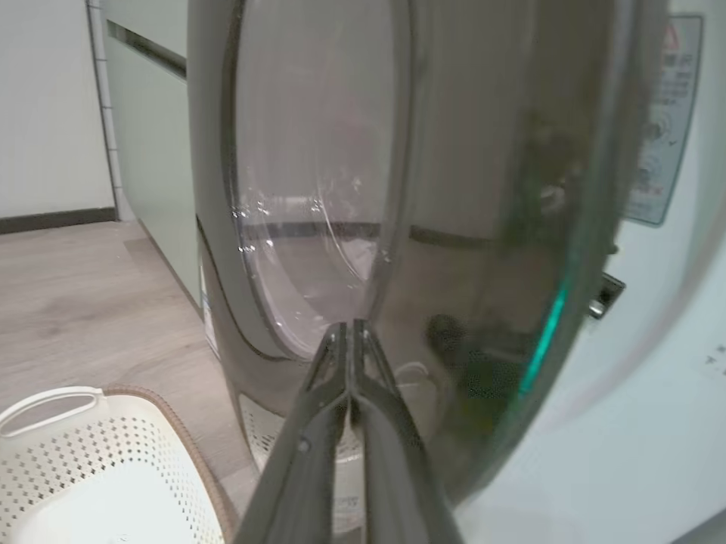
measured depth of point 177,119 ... 53.2 centimetres
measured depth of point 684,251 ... 15.4 centimetres
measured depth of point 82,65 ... 82.5 centimetres
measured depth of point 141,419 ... 45.8 centimetres
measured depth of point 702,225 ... 14.6 centimetres
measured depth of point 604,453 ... 18.3 centimetres
